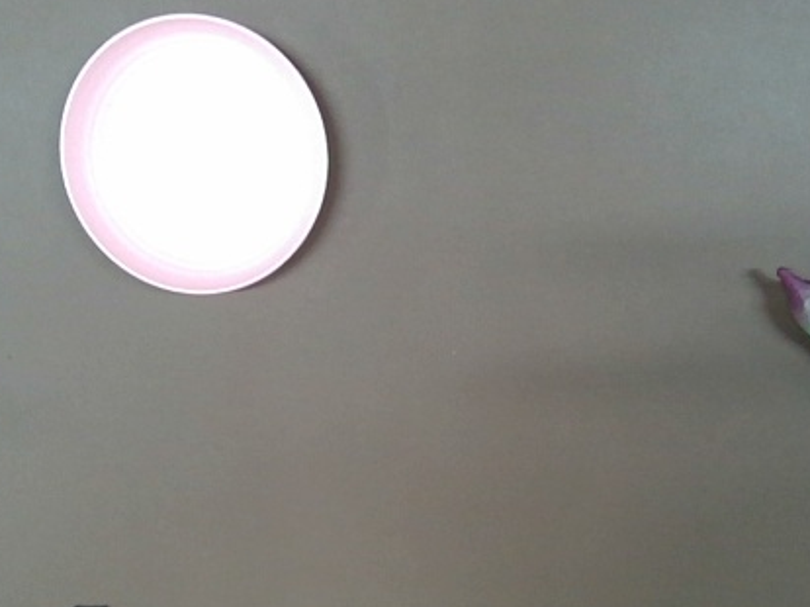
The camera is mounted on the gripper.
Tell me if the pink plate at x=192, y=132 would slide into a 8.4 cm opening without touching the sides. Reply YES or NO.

NO

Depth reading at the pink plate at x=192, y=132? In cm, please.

56.5 cm or so.

